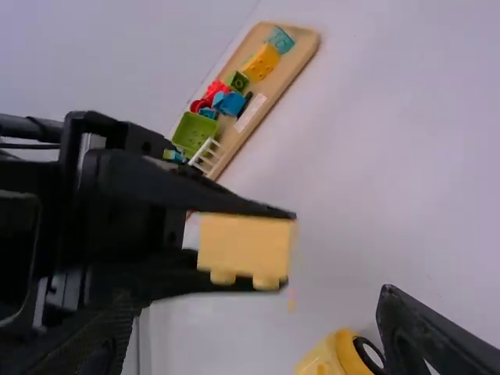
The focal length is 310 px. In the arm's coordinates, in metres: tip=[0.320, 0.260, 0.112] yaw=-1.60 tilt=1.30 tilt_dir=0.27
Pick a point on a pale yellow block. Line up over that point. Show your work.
Pale yellow block: pixel (251, 246)
Going straight down, the gripper lands at: (442, 371)
Error right in the picture: about -0.001 m
Error up in the picture: about 0.020 m
Picture right, in the arm's axes = (cos(yaw), sin(yaw)) = (cos(-1.60), sin(-1.60)) = (-0.029, -1.000)
Picture up, in the arm's axes = (-sin(yaw), cos(yaw)) = (1.000, -0.029)
Move = error right * picture right + error up * picture up = -0.001 * (-0.029, -1.000) + 0.020 * (1.000, -0.029) = (0.020, 0.000) m
New position = tip + move = (0.320, 0.260) + (0.020, 0.000) = (0.340, 0.260) m
Distance to move = sqrt(0.020^2 + 0.000^2) = 0.02000 m
Lined up before moving (within 0.02 m)? 0.02000 >= 0.02, so no
